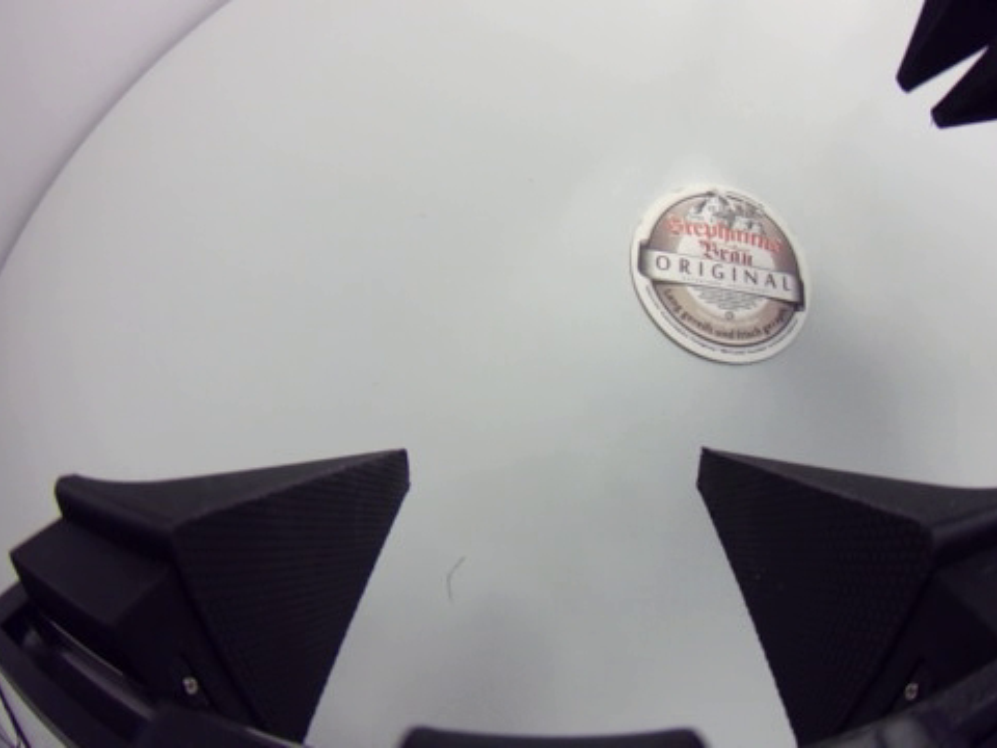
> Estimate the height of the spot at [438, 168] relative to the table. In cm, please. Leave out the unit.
0.0
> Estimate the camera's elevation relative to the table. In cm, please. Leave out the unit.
21.3
